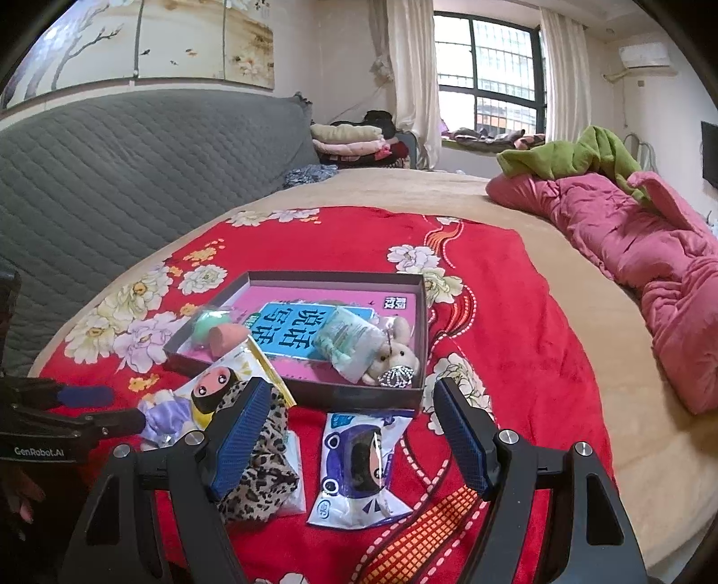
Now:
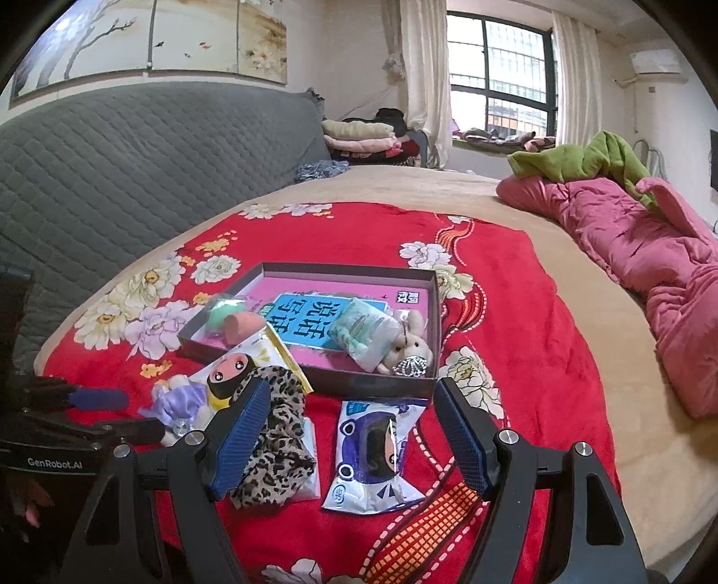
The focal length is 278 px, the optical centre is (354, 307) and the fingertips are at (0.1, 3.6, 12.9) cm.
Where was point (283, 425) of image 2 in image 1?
[264, 441]
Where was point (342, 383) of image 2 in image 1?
[326, 395]
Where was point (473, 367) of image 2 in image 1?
[461, 374]
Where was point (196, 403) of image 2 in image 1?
[180, 418]
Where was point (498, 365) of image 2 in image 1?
[489, 370]
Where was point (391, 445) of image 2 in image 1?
[376, 459]
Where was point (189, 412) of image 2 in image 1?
[173, 428]
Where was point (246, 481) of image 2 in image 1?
[229, 498]
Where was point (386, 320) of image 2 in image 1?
[369, 329]
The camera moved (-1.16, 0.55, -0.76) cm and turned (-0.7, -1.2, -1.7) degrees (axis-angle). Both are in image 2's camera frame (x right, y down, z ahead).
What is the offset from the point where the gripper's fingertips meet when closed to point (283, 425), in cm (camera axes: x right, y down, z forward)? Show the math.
Same point in image 1: (264, 441)
Lens distortion: too large to triangulate
Estimated depth ≈ 18.3 cm
Right of the camera ≈ -5.1 cm
Down from the camera ≈ 8.5 cm
From the fingertips = (right, down, depth) − fingertips = (-5.1, 8.5, 18.3) − (0.1, 3.6, 12.9) = (-5.2, 4.9, 5.4) cm
Between the fingers? no
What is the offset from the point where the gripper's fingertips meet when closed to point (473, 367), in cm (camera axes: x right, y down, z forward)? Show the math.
Same point in image 1: (461, 374)
Lens distortion: small
Corrected for the turn = (461, 374) rotated by (0.7, 1.2, 1.7) degrees = (465, 374)
Disparity in x = 465 − 473 = -8 px, too small to triangulate
Estimated depth ≈ 25.3 cm
Right of the camera ≈ 11.8 cm
Down from the camera ≈ 5.9 cm
From the fingertips = (right, down, depth) − fingertips = (11.8, 5.9, 25.3) − (0.1, 3.6, 12.9) = (11.7, 2.3, 12.4) cm
Between the fingers? no
